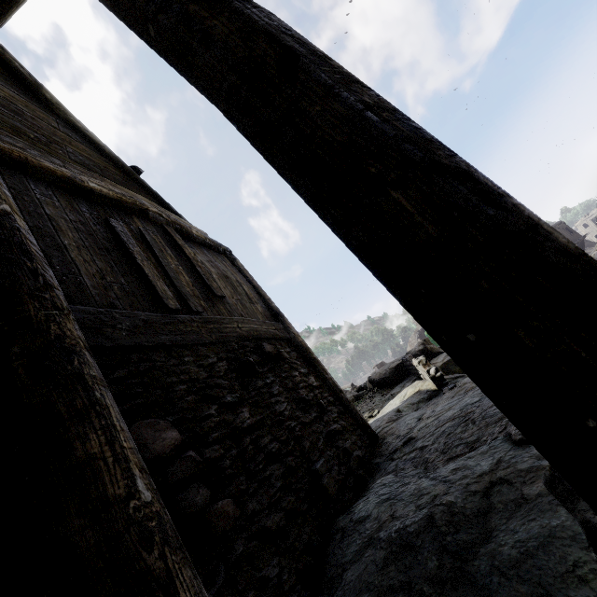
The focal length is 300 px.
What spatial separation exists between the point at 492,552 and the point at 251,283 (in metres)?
5.69

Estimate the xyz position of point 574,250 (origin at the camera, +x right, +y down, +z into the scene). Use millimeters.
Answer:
(693, -121, 751)

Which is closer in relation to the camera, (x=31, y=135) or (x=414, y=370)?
(x=31, y=135)

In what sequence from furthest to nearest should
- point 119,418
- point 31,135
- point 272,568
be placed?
point 31,135 → point 272,568 → point 119,418

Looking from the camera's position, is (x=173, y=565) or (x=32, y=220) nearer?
(x=173, y=565)

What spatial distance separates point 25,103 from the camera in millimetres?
4246

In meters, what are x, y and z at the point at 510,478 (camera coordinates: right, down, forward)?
(1.49, 1.26, 2.09)

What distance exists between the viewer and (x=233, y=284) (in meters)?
5.65

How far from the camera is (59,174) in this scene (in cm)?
358

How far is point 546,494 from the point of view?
68.9 inches

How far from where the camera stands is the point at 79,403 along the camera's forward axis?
1.56m

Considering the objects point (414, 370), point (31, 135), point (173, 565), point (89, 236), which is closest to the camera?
point (173, 565)

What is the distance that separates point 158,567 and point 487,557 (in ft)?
5.52

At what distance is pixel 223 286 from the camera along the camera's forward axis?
5227 mm

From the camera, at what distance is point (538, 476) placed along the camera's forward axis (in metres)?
1.93

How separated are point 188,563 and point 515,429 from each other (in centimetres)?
267

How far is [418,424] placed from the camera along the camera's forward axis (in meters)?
4.98

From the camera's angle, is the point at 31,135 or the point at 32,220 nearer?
the point at 32,220

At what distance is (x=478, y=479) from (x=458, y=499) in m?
0.26

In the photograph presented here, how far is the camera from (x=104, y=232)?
3604mm

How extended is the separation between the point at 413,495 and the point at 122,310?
121 inches

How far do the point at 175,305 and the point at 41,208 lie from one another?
1613 mm

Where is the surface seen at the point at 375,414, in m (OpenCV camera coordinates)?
(2.52, 3.81, 9.79)
